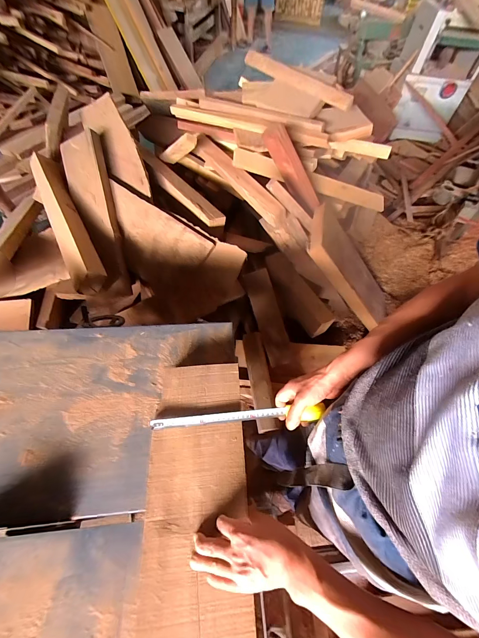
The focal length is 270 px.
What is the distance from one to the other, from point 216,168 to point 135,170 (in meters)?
0.393

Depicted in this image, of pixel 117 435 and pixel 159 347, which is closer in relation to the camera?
pixel 117 435

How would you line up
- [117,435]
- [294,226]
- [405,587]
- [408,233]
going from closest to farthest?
[405,587] < [117,435] < [294,226] < [408,233]

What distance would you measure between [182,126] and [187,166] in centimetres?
23.8

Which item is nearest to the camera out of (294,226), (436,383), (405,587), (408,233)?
(436,383)

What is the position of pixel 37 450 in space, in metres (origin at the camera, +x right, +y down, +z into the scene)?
(-0.395, 0.259, 0.533)

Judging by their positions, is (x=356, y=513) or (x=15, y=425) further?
(x=15, y=425)

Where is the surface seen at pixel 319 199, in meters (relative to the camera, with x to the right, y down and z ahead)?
(0.351, -0.520, 1.215)

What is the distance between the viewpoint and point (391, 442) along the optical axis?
0.274m

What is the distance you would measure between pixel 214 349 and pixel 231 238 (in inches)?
30.83

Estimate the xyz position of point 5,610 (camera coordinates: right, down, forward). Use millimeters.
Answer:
(-360, 449, 408)

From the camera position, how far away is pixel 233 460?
499mm

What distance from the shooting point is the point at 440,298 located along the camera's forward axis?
0.385 meters

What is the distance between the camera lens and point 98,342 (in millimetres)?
667

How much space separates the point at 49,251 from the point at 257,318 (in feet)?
3.018

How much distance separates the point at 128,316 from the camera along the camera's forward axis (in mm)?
1149

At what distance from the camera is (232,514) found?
17.68 inches

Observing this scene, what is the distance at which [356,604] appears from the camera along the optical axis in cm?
29.1

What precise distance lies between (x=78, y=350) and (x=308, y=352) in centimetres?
100.1

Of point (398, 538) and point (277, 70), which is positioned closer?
point (398, 538)

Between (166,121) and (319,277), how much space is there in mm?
1355

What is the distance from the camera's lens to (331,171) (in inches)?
64.56

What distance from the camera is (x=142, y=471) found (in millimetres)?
518
